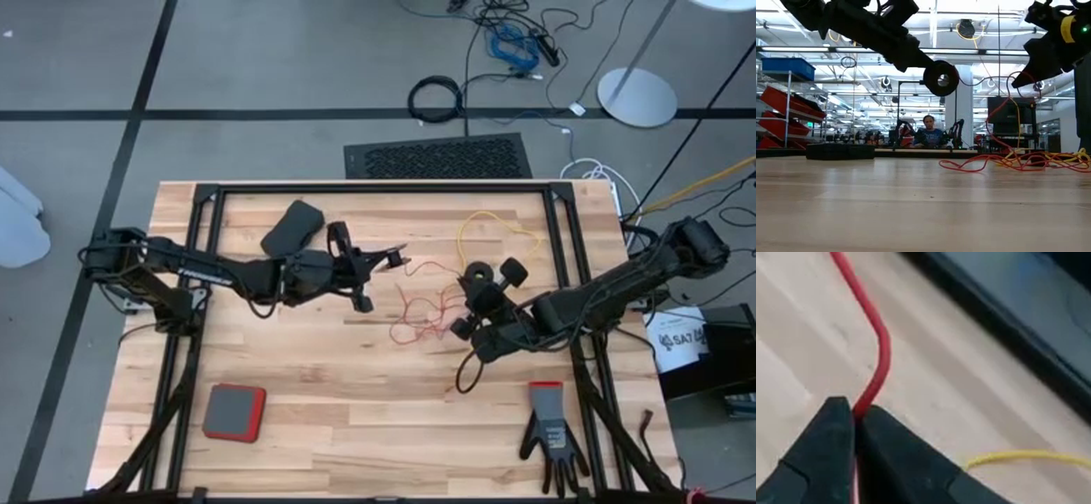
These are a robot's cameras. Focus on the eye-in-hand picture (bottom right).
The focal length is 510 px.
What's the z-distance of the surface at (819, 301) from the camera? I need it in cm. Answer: about 36.2cm
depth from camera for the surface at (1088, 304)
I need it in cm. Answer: about 230.3cm
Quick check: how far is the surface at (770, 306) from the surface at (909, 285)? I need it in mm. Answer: about 136mm
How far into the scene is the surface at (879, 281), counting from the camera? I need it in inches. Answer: about 16.3in
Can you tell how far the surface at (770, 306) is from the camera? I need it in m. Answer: about 0.333m
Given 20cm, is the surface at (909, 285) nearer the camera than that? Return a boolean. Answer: false
